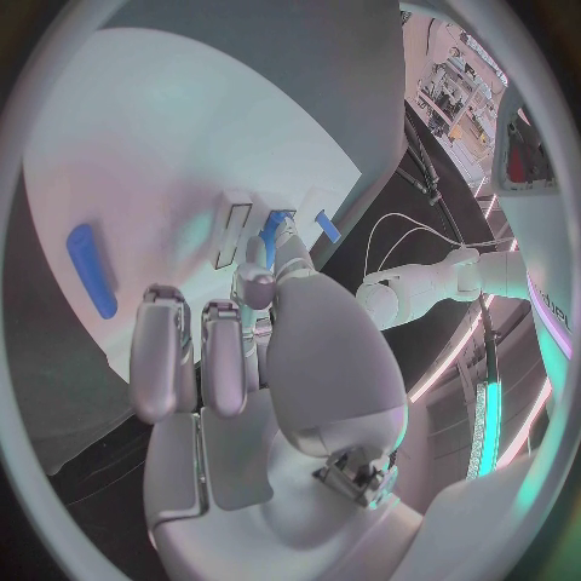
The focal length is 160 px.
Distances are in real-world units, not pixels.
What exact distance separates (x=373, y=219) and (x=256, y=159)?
0.676m

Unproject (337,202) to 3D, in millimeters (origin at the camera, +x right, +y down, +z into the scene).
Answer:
(95, -127, 272)

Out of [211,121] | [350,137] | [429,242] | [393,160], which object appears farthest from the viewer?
[429,242]

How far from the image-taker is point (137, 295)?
0.092 meters

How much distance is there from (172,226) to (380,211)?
0.733 meters

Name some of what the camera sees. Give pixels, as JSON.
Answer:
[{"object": "cylinder", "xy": [91, 270]}]

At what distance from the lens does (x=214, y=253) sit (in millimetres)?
125

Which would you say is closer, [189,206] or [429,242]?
[189,206]

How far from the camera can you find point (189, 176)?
0.073m

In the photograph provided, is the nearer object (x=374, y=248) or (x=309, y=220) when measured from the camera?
(x=309, y=220)

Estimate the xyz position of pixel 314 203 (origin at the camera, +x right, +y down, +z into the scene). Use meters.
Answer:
(0.041, -0.095, 0.212)

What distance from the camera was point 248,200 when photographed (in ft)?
0.365

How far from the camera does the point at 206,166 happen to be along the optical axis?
0.251 feet

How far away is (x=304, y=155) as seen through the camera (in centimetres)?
12.8

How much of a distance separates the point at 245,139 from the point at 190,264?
0.087 m

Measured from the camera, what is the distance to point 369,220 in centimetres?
62.3

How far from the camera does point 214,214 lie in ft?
0.350
